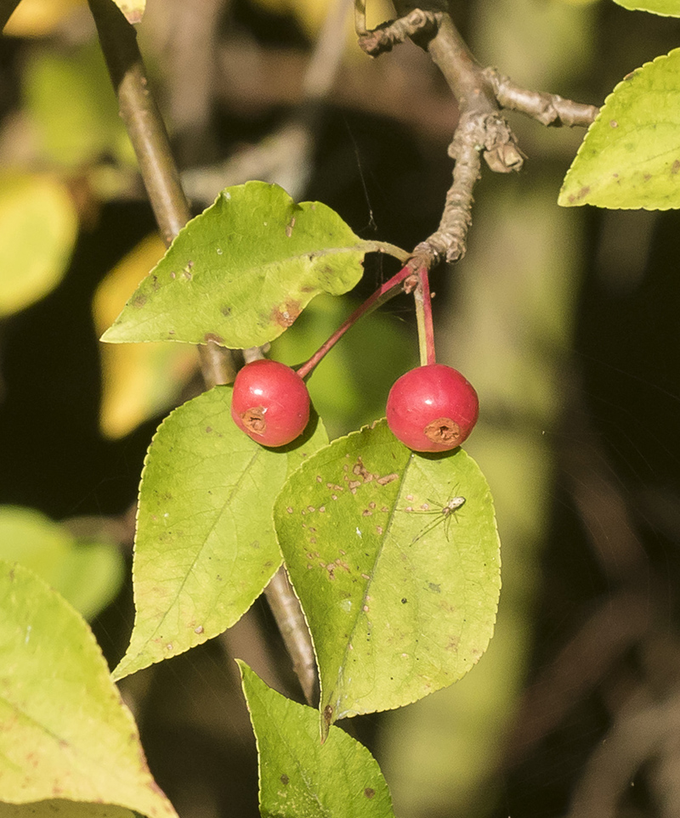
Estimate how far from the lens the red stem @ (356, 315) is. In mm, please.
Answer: 119 millimetres from the camera.
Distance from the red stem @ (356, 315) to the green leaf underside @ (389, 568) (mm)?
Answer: Roughly 28 millimetres.
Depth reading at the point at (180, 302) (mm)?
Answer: I'd estimate 106 millimetres.
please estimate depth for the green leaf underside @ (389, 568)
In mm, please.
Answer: It's roughly 114 millimetres from the lens.
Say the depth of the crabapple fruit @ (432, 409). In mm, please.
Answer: About 110 millimetres.
